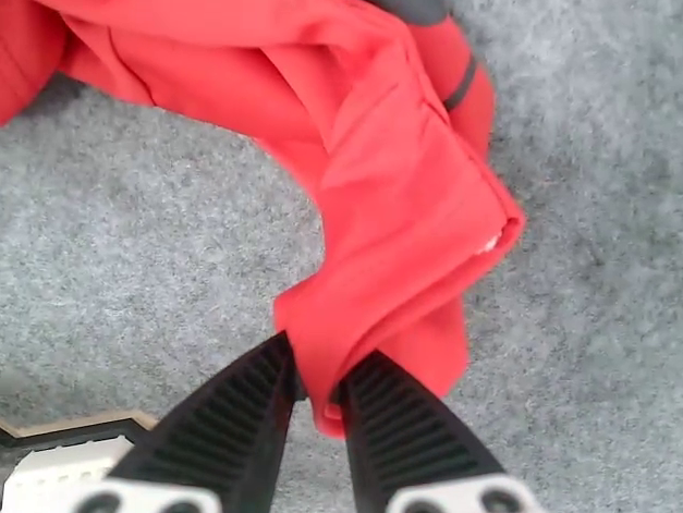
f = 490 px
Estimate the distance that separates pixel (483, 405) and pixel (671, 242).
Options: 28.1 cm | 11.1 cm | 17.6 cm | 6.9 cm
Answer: 11.1 cm
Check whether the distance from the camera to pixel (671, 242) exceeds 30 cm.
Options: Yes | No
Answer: No
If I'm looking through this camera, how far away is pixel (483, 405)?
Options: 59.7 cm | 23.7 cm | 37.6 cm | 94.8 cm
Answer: 23.7 cm
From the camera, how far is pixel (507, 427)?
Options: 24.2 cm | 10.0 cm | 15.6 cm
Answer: 24.2 cm
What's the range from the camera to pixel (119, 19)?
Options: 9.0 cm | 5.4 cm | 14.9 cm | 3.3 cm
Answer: 14.9 cm
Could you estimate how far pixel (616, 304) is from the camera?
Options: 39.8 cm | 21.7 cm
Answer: 21.7 cm
